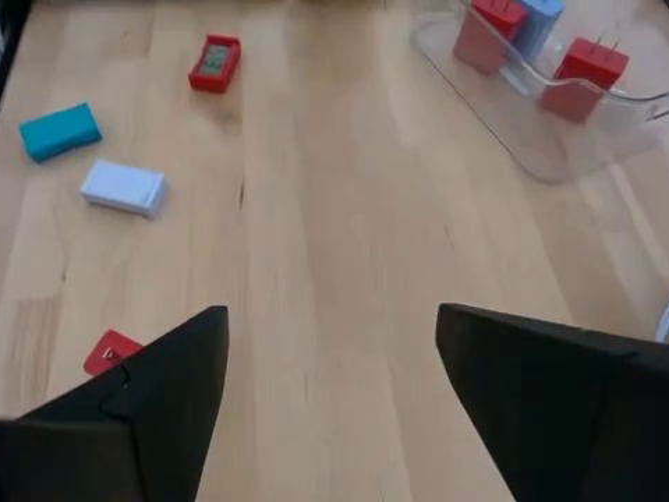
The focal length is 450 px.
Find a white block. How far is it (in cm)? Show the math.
Position in the image: (123, 187)
Edges: (86, 178), (163, 197)
Size in pixels = sqrt((163 - 86)**2 + (197 - 178)**2) = 79 px
Real size ~ 6.6 cm
Distance from the camera = focal length * real size / size in pixels = 450 * 6.6 / 79 = 37.6 cm
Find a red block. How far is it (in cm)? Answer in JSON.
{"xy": [594, 63], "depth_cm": 37.5}
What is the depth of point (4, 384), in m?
0.308
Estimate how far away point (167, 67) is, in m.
0.456
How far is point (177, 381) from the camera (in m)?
0.073
